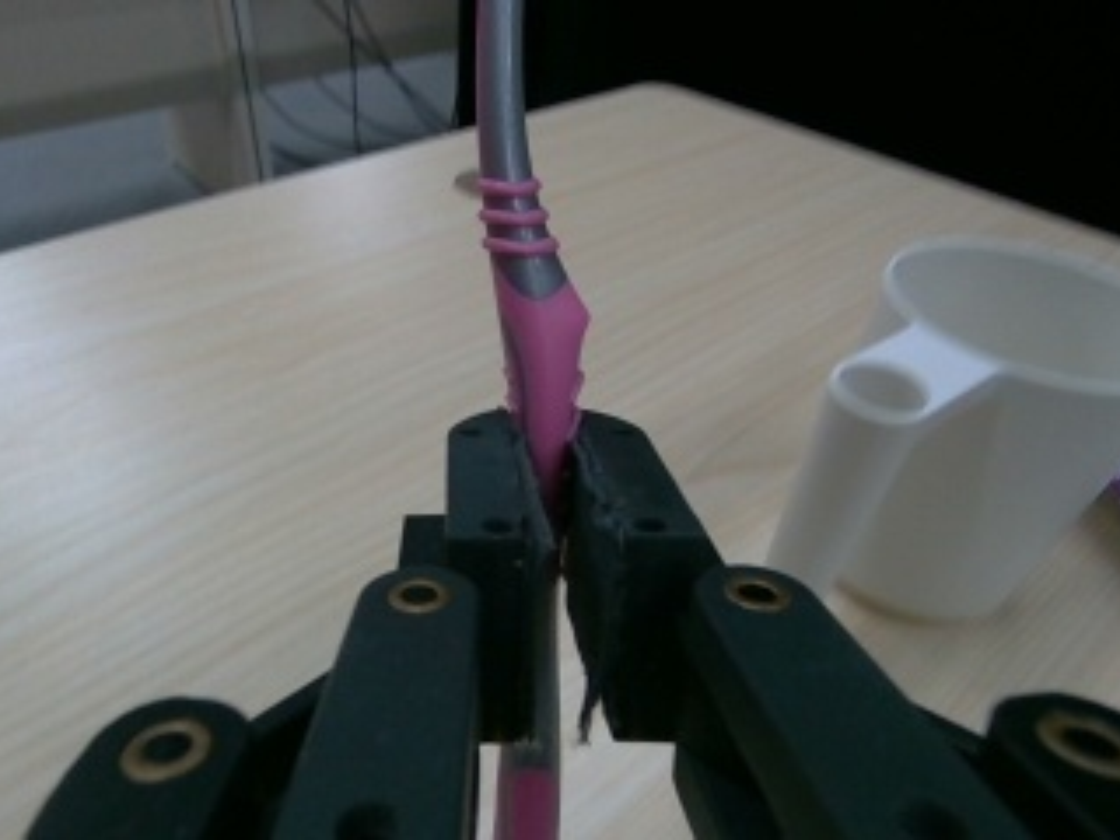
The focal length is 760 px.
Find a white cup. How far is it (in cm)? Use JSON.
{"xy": [992, 449], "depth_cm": 19.2}
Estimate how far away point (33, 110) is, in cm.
137.2
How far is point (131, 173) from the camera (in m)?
2.111
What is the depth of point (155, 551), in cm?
25.5
